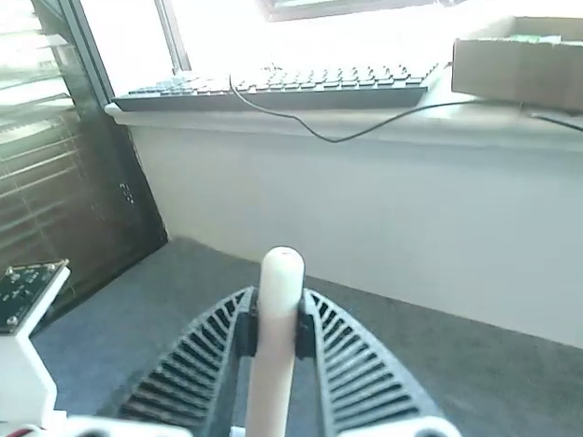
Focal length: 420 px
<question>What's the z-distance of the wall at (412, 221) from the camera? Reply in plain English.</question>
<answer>In camera coordinates, the wall at (412, 221) has a depth of 51.0 centimeters.</answer>
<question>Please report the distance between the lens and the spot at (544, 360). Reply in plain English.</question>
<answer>From the viewpoint of this photo, the spot at (544, 360) is 46.2 centimeters away.</answer>
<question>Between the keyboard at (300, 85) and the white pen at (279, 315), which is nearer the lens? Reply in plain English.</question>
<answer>Comparing the white pen at (279, 315) with the keyboard at (300, 85), the nearer to the camera is the white pen.</answer>
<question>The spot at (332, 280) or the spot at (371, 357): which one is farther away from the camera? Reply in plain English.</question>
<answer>Out of the spot at (332, 280) and the spot at (371, 357), the one further from the camera is the spot at (332, 280).</answer>
